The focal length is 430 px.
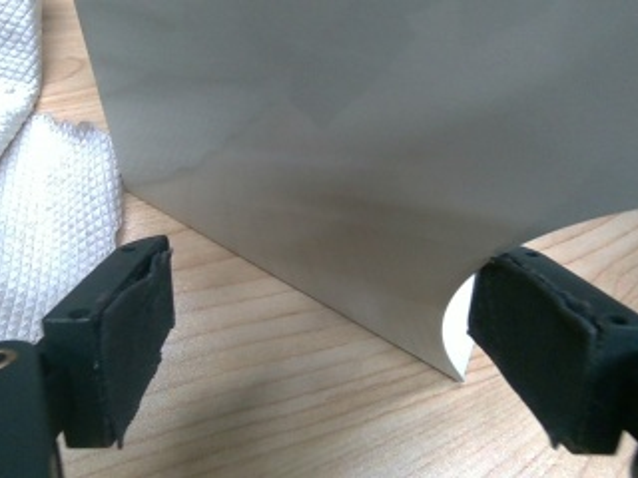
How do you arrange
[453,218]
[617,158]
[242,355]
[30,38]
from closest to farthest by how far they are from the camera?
[617,158], [453,218], [242,355], [30,38]

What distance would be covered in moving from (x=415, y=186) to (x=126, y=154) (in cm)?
9.6

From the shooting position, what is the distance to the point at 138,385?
0.075m

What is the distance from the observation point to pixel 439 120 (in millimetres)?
71

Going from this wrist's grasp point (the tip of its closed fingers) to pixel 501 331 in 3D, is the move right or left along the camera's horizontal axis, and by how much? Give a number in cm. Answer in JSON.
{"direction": "right", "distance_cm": 3.5}

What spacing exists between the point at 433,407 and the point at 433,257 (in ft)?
0.243

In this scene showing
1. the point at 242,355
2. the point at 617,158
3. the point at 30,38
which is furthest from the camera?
the point at 30,38

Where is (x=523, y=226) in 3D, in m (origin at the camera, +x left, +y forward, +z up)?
(-0.035, 0.077, 0.002)

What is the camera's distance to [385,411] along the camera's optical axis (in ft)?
0.462

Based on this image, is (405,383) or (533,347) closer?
(533,347)

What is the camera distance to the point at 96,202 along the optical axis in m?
0.150

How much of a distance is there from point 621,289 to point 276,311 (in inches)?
5.65

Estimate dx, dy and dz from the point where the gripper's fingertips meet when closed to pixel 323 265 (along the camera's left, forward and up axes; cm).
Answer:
(-0.2, 0.7, 0.0)

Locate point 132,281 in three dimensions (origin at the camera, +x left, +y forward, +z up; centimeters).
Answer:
(3.5, 7.9, -0.8)

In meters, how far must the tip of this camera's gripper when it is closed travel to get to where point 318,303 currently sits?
0.042

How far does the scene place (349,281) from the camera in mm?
119

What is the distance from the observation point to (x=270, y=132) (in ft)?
0.291

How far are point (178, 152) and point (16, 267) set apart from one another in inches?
2.91

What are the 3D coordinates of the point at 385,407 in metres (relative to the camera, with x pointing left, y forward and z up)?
(-0.021, 0.141, -0.054)

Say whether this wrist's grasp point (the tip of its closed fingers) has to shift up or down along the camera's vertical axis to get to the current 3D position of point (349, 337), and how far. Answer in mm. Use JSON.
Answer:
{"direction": "down", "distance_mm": 26}

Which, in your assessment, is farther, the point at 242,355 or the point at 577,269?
the point at 577,269

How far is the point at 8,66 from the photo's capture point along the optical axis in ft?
0.537

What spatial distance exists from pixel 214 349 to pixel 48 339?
7.7cm

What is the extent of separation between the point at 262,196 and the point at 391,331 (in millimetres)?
67

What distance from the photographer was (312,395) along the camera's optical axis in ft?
0.451

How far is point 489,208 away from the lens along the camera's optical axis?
7.8 cm
